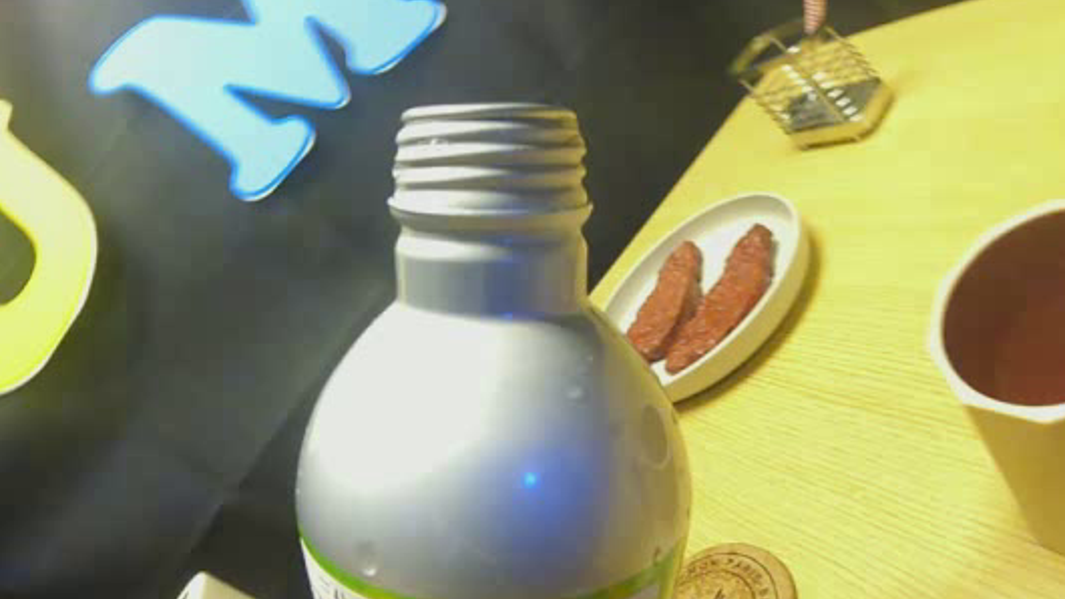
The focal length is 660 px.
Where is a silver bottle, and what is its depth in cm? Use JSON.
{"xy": [493, 497], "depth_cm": 8.2}
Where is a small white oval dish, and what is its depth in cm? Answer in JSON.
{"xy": [716, 226], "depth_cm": 56.3}
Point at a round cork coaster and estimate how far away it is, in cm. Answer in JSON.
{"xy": [734, 583], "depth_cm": 28.7}
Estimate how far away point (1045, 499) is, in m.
0.15
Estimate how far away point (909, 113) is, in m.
0.46
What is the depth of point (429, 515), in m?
0.08
